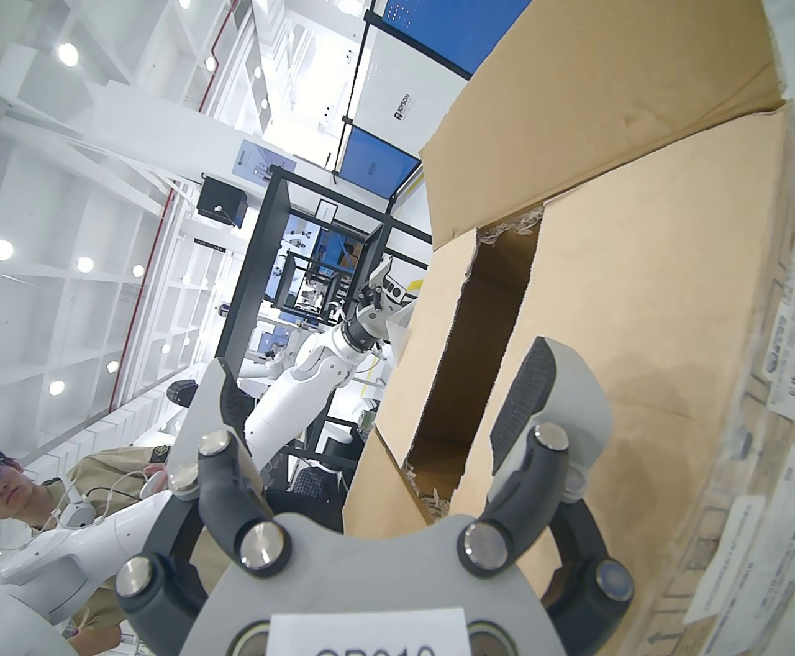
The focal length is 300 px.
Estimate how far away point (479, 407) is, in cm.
38.4
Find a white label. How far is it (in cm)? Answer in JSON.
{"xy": [366, 633], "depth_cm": 5.0}
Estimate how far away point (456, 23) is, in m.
1.895
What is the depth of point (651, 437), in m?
0.107
